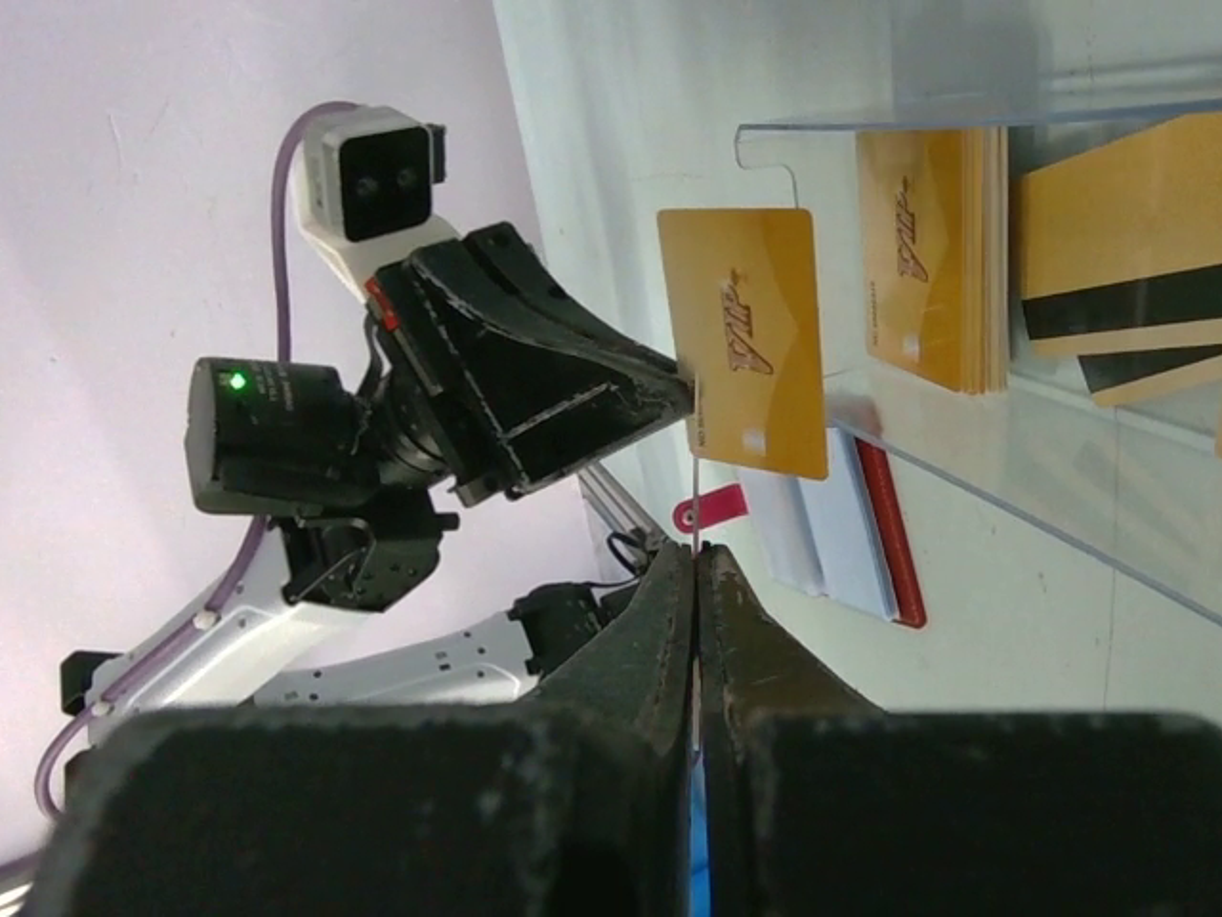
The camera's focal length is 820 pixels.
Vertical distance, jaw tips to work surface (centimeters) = 14.3
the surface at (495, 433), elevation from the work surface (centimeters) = 15.6
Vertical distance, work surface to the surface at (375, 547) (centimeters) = 21.9
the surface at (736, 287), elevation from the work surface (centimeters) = 8.2
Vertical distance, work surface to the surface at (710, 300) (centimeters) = 8.7
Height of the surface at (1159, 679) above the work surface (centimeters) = 0.0
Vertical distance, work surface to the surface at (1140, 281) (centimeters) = 0.0
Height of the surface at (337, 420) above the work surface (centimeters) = 21.2
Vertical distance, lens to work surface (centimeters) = 18.1
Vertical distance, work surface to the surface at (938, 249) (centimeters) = 1.5
